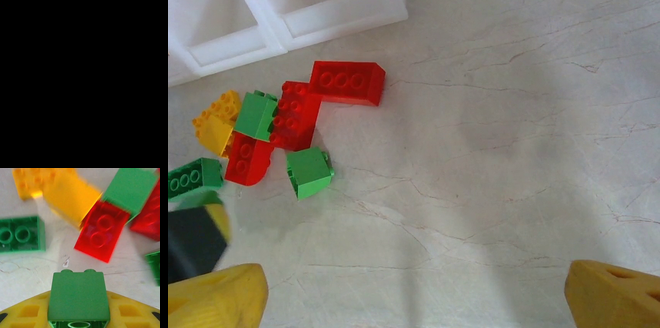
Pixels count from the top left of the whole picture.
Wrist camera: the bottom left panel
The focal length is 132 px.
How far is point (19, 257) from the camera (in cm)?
13.6
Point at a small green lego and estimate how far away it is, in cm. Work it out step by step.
Position in the image: (79, 294)
Endpoints: (49, 299), (107, 299)
Size in the image = 107 − 49 = 58 px
Real size ≈ 3.0 cm
Depth = focal length × real size / size in the image = 132 × 3.0 / 58 = 6.8 cm
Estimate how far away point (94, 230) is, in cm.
11.4
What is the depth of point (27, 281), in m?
0.133
